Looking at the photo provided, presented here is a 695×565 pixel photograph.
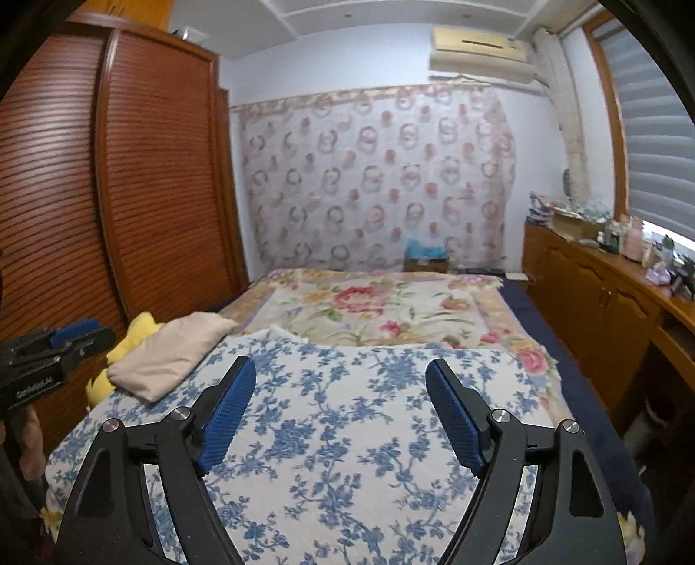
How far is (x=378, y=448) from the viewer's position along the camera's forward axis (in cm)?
25.4

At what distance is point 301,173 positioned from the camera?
2.018 metres

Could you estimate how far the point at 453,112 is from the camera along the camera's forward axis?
1581 millimetres

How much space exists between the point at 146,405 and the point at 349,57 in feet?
7.956

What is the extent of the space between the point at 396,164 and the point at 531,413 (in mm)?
1959

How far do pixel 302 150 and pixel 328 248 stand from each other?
0.851 meters

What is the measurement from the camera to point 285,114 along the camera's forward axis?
184.3cm

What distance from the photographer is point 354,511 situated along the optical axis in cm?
18.4

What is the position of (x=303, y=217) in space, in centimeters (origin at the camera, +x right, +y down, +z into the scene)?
(-30.2, -58.2, 216.2)

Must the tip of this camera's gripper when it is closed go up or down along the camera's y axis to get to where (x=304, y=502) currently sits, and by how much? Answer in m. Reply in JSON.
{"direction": "down", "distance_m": 0.169}

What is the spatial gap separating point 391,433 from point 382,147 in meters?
2.008

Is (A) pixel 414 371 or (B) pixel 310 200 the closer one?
(A) pixel 414 371

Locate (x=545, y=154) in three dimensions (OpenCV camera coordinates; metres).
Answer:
(1.694, -1.102, 1.507)

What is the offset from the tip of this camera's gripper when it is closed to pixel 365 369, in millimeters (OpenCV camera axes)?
(38, 84, 256)

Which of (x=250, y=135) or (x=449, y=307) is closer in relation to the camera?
(x=449, y=307)

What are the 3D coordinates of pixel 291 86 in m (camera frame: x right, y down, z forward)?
(-0.401, -1.681, 1.745)

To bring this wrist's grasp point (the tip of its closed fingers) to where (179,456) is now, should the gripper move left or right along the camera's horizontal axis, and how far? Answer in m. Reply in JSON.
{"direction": "left", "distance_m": 0.045}

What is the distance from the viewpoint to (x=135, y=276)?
769 millimetres

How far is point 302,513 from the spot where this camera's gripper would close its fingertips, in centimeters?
18.4

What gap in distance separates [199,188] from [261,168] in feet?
3.634

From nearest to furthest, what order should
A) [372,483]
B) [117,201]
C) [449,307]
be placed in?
1. [372,483]
2. [117,201]
3. [449,307]

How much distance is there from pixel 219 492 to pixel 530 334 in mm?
1050

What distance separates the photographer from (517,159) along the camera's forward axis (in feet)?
5.270

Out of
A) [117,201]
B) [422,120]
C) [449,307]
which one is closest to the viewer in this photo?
[117,201]

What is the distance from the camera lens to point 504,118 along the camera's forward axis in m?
1.480

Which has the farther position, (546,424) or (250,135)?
(250,135)

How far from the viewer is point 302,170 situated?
2.009m
